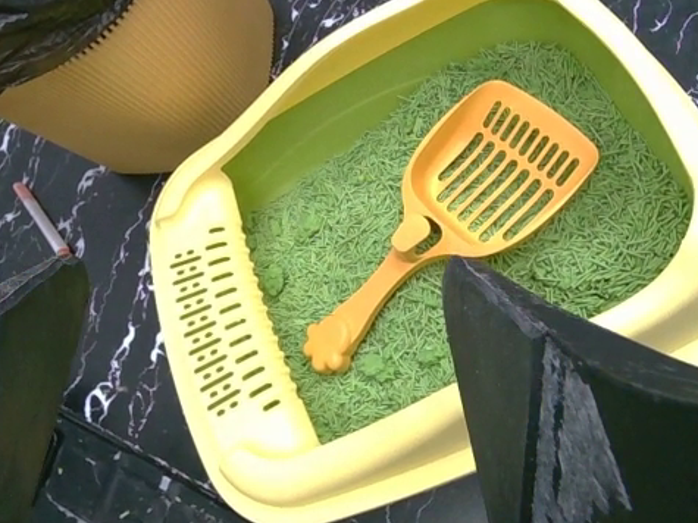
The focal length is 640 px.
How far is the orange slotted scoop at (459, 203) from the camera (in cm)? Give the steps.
Physical size ≈ 24.0 cm
Opposite edges: (308, 356), (553, 110)
Apparent size = sqrt((553 - 308)^2 + (356 - 110)^2) = 347 px
Depth = focal length * physical size / apparent size = 640 * 24.0 / 347 = 44.3 cm
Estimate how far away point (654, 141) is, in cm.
39.7
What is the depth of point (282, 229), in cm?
52.9
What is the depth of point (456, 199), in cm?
46.3
